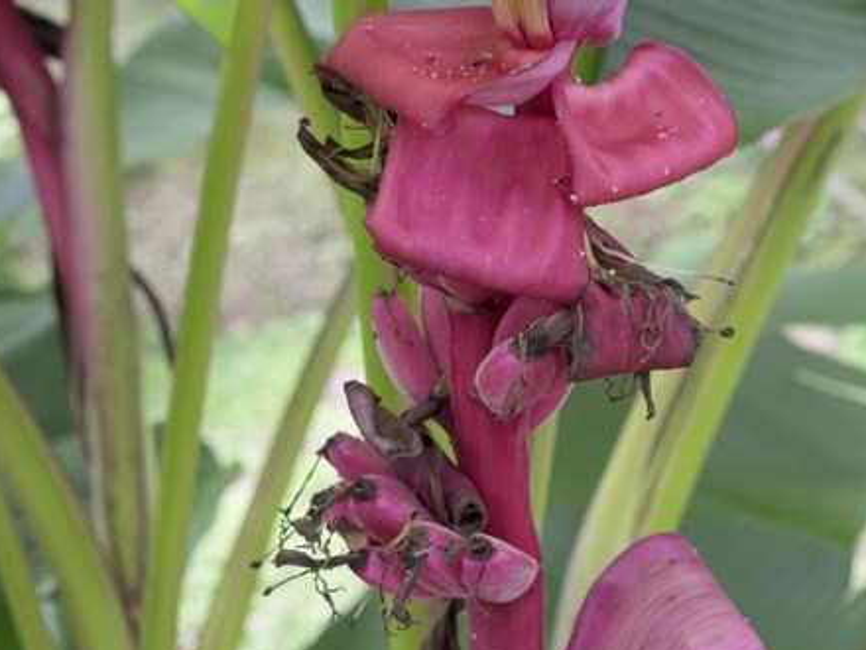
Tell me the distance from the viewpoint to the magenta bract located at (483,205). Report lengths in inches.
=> About 21.8 inches
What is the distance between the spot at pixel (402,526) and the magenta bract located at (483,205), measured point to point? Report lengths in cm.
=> About 12.0 centimeters
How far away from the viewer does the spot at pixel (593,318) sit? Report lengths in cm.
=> About 57.6 centimeters
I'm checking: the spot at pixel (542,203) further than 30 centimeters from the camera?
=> Yes
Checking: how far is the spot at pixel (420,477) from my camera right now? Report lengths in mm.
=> About 643 millimeters
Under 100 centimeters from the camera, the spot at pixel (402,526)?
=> Yes
